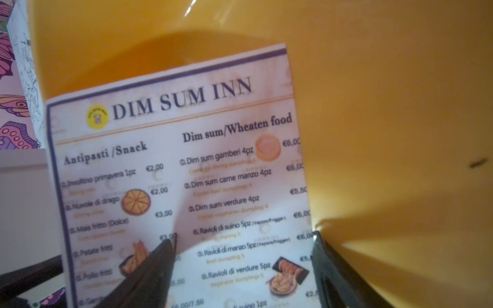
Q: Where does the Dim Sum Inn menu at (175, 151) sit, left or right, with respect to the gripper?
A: Left.
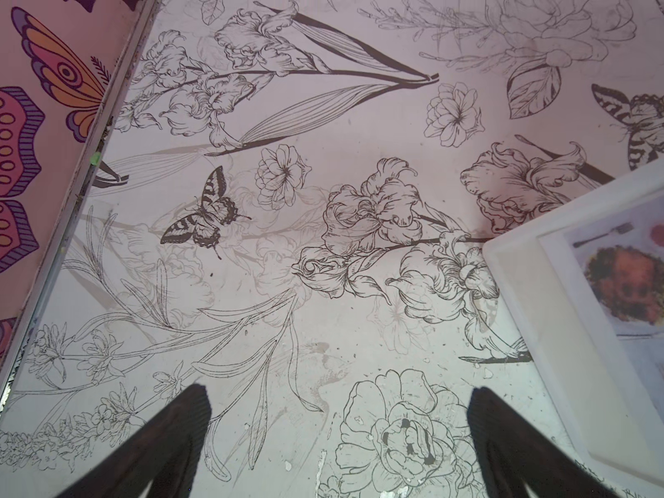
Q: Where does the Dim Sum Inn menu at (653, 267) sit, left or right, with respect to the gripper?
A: Right.
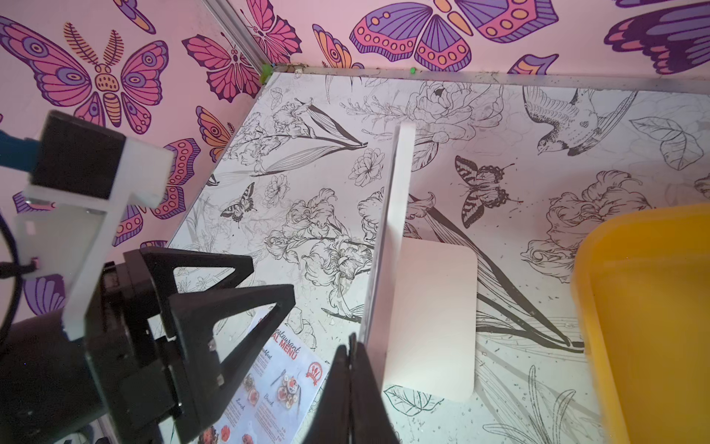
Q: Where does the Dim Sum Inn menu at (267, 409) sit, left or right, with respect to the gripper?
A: Left.
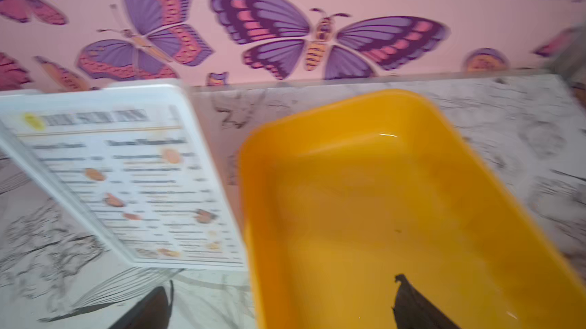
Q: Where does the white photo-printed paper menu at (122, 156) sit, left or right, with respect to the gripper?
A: Left.
